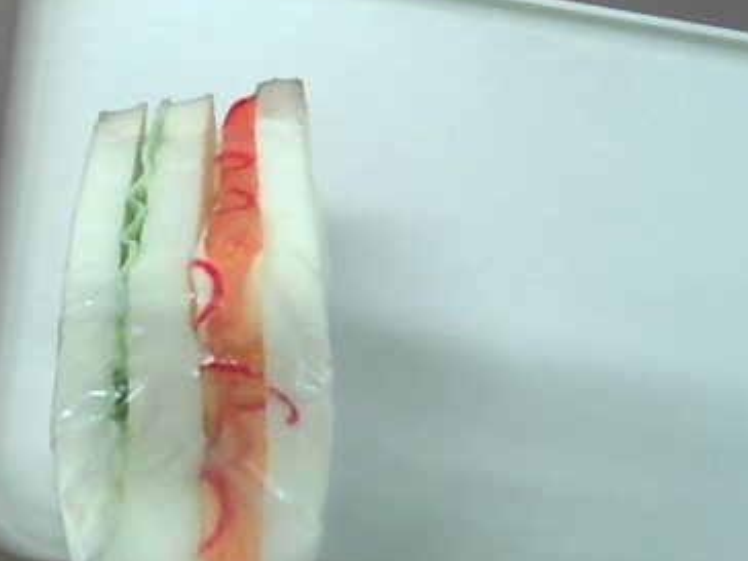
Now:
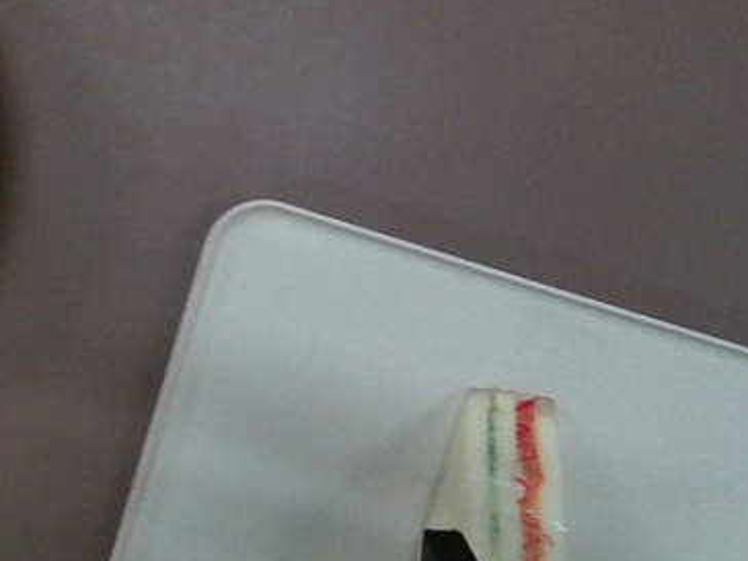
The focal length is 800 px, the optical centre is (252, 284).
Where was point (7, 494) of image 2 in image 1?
out of view
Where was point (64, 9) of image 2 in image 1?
out of view
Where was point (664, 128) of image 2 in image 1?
out of view
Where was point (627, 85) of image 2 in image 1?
out of view
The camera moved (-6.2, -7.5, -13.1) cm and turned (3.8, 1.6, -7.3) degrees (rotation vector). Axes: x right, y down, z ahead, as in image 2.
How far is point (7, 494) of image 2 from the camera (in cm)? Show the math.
Match in image 1: out of view, so can't triangulate
Depth ≈ 47.6 cm
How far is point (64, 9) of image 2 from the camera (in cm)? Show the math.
Match in image 1: out of view, so can't triangulate
Depth ≈ 44.9 cm
